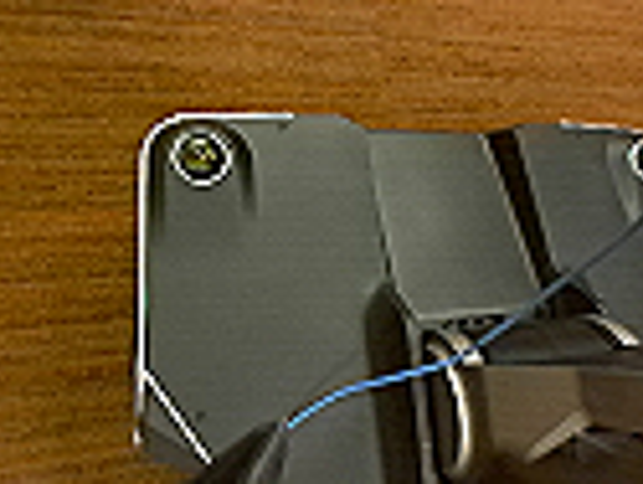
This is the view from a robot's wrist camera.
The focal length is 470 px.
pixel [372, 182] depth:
48cm
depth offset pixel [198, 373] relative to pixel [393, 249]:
-10cm
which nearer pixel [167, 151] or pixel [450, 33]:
pixel [167, 151]
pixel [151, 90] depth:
76cm
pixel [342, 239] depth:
46cm
